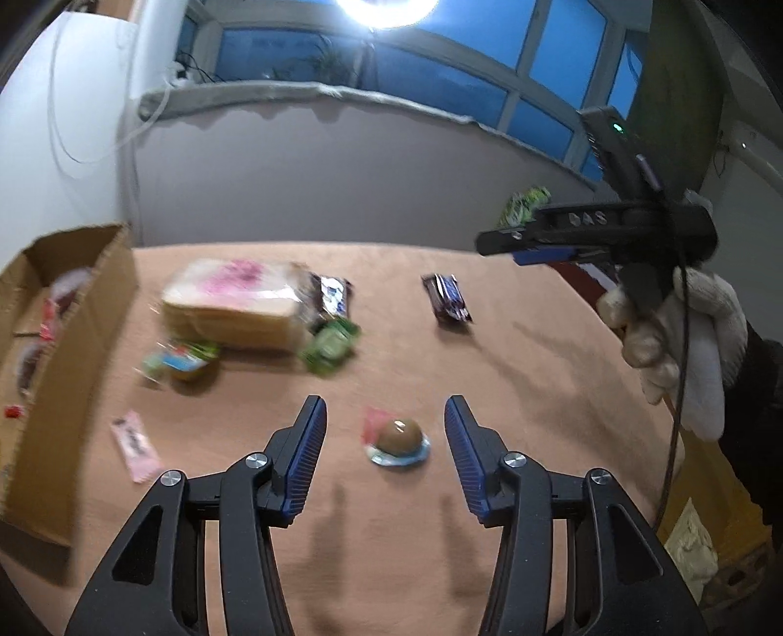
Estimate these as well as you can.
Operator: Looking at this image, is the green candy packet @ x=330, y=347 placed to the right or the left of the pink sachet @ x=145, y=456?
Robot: right
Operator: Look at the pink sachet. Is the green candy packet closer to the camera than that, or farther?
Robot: farther
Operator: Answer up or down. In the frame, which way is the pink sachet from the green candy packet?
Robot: down
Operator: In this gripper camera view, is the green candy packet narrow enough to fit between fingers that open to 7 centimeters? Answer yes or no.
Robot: yes
